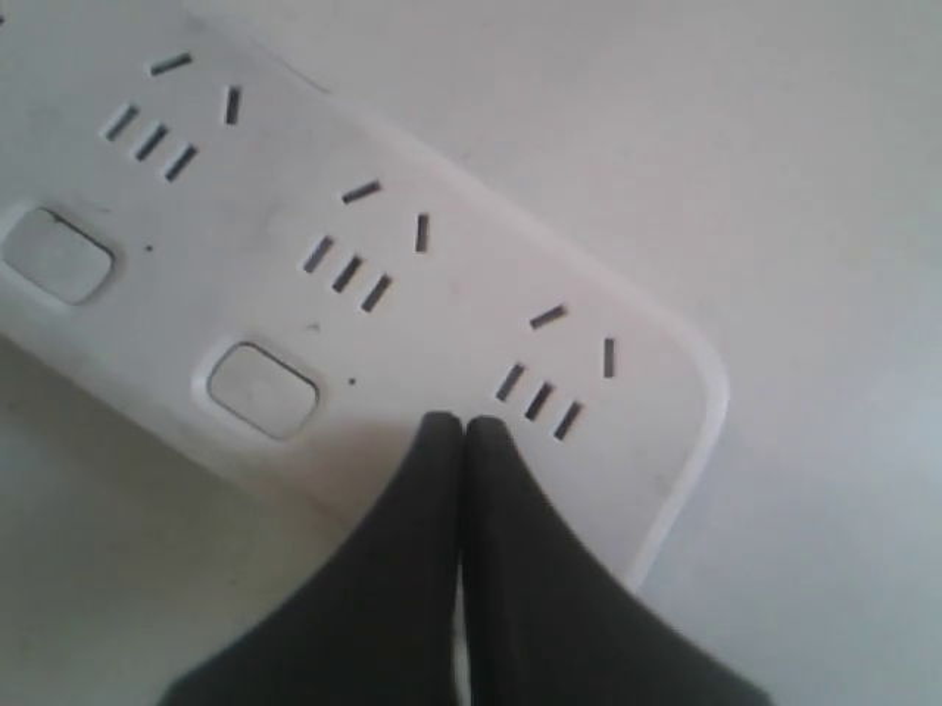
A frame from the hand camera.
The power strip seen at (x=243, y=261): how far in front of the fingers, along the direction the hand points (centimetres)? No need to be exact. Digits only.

2

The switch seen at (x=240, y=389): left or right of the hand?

left

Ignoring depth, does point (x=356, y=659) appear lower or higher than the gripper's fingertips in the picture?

lower

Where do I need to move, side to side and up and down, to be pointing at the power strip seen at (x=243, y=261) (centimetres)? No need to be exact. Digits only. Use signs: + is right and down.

[-4, -4]

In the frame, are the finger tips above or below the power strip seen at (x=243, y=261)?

below

